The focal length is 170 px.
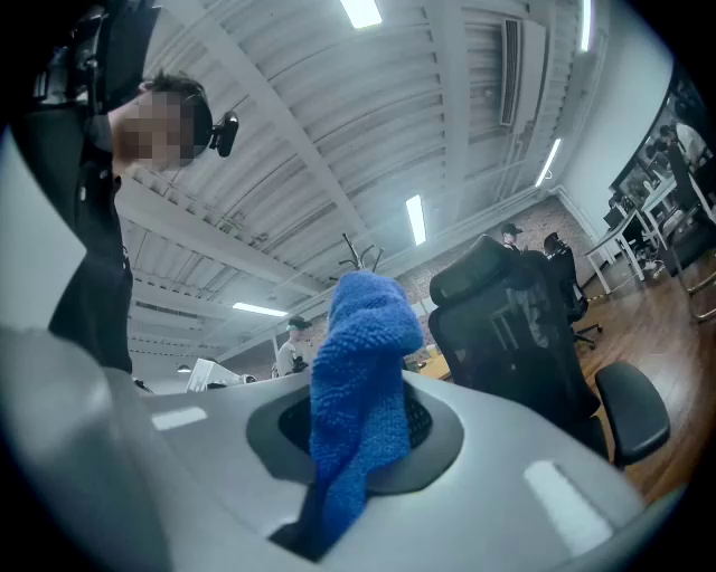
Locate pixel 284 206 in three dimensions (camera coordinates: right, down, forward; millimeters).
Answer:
(-903, -936, 1833)

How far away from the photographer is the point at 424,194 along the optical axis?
2411 mm

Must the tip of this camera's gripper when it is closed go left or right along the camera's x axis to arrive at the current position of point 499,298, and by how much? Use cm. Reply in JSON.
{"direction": "right", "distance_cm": 46.4}

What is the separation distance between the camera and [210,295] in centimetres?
258.1

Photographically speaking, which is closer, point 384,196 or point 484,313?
point 484,313

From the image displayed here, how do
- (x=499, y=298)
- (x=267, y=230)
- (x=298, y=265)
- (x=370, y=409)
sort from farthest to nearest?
(x=298, y=265), (x=267, y=230), (x=499, y=298), (x=370, y=409)

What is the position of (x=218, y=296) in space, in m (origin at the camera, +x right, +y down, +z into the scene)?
(-2.739, 0.255, 2.718)

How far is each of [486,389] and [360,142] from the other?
2137 millimetres

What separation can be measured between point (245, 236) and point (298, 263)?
1034mm

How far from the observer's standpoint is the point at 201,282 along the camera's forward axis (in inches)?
87.52

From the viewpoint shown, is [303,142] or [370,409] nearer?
[370,409]

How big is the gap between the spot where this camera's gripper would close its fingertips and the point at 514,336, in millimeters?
570

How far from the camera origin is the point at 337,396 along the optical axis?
0.062 m

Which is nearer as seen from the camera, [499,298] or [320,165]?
[499,298]

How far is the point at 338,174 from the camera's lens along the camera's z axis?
1.727m

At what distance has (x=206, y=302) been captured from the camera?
2.631 metres

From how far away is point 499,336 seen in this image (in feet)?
1.431

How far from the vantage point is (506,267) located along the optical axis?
1.454ft

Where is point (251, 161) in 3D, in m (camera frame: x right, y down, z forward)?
(-1.035, -1.168, 1.236)

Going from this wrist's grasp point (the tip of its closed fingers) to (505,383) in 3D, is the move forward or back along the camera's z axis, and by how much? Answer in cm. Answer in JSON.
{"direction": "forward", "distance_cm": 27.4}

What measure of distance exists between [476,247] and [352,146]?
1676 millimetres

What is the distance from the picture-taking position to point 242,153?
113.4 centimetres

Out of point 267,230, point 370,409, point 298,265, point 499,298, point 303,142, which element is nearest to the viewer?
point 370,409

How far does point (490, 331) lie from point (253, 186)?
86.32 inches

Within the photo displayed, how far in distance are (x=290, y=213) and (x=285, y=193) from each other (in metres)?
0.299

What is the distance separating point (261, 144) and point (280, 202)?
27.45 inches

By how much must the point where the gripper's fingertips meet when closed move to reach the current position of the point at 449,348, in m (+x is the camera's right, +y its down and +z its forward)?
(0.351, 0.196, 0.476)
